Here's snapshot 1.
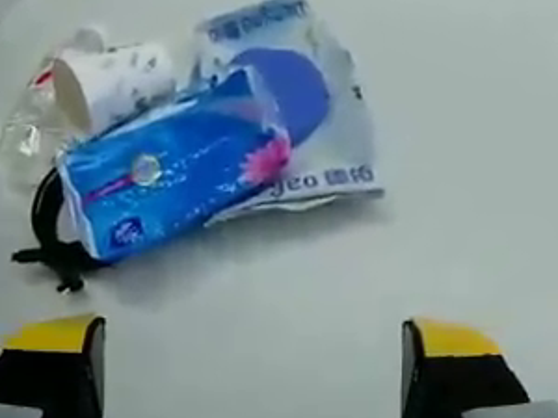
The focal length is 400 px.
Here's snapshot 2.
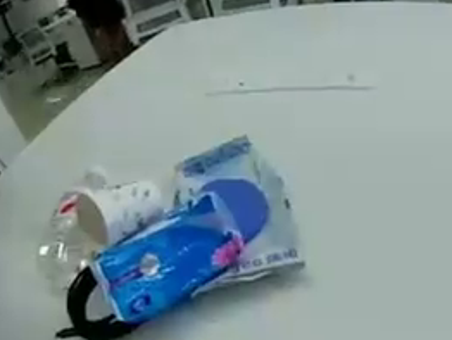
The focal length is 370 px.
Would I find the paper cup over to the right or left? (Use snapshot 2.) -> left
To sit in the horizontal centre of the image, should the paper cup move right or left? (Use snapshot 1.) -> right
